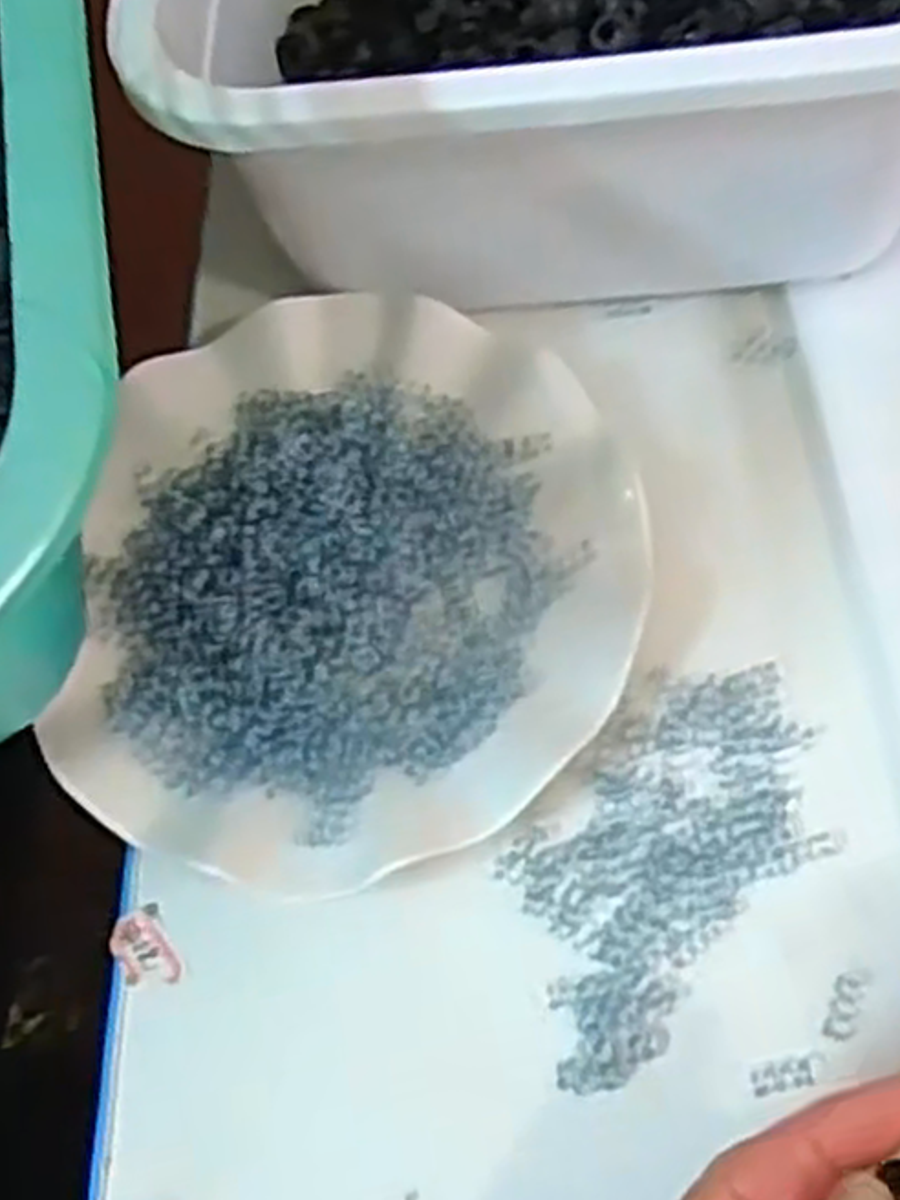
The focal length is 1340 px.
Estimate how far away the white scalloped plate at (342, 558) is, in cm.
40.0
